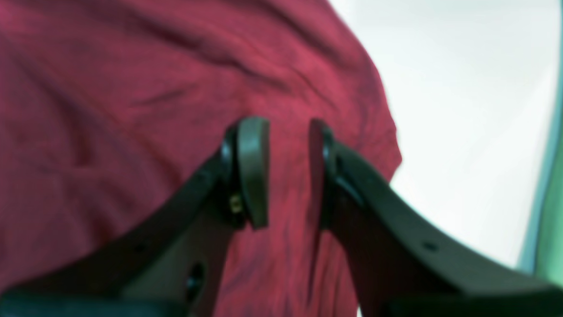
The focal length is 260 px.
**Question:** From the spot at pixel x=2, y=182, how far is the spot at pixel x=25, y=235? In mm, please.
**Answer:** Around 30 mm.

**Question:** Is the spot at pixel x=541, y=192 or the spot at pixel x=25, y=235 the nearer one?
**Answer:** The spot at pixel x=25, y=235.

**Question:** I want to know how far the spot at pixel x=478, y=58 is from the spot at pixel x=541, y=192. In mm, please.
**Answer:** Around 104 mm.

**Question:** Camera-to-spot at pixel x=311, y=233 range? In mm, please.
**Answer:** Around 163 mm.

